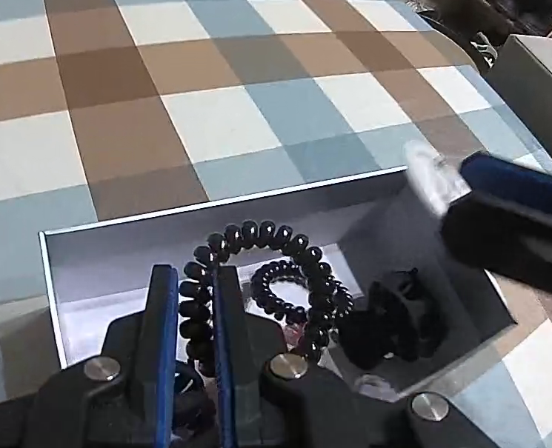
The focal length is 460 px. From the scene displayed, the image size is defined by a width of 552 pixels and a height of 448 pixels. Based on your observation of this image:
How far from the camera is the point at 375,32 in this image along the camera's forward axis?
0.438 metres

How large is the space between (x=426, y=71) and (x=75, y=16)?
33.4cm

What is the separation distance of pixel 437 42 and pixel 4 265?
1.570 feet

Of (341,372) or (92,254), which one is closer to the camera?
(92,254)

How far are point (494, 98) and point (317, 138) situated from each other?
0.249 metres

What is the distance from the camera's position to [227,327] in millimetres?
96

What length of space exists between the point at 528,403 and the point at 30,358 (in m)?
0.281

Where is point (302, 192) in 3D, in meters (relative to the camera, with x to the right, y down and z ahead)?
(0.012, -0.014, 0.198)

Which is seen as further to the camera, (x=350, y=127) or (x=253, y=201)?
(x=350, y=127)

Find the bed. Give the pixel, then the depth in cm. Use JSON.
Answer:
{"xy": [45, 107], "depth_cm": 26.2}

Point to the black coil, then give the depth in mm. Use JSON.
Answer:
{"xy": [267, 241], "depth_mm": 147}

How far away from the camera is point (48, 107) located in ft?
0.865

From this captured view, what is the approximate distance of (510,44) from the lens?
0.448 meters

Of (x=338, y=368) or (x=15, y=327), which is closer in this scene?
(x=15, y=327)

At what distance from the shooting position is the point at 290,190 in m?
0.193

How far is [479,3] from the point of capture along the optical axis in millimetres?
1302

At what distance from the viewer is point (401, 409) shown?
0.078m

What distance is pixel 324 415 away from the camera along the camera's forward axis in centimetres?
7.1

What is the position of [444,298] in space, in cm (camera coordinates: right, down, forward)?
(8.8, 4.0, 22.3)

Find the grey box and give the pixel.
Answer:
(54,292)
